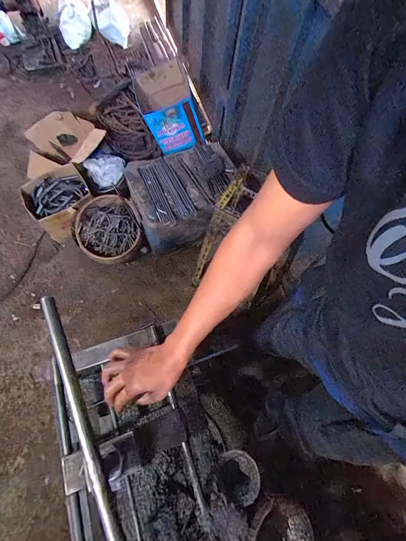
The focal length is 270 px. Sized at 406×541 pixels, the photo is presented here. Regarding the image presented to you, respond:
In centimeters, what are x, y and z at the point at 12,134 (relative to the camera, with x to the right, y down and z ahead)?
(-114.6, -81.5, 164.1)

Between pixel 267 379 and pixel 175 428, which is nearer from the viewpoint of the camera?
pixel 175 428

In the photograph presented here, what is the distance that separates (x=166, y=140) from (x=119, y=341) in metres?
1.38

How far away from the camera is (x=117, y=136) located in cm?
175.9

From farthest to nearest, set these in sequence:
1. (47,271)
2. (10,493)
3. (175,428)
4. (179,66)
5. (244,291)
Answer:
(179,66) → (47,271) → (10,493) → (175,428) → (244,291)

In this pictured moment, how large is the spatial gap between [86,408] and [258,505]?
386 millimetres

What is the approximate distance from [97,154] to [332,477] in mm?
1936

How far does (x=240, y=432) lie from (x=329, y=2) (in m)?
1.44

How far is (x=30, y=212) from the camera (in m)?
1.35

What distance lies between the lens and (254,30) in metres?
1.08

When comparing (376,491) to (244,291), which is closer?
(244,291)

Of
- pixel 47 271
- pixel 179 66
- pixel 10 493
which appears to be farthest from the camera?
pixel 179 66

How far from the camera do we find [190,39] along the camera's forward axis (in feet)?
6.27

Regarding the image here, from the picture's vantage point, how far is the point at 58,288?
1.33m

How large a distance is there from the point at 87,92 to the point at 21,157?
0.78 meters

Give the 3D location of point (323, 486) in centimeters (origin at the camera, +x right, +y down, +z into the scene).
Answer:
(49.8, 89.2, 112.5)

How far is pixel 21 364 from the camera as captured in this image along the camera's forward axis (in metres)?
1.22

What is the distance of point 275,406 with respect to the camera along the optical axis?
1142mm

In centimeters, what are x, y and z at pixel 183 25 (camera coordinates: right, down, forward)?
(-13.7, -169.1, 188.4)

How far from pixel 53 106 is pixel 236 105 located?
156.7 centimetres

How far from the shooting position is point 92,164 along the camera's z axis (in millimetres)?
1497

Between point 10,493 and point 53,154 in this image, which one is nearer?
point 10,493

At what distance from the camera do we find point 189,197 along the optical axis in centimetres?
121.7
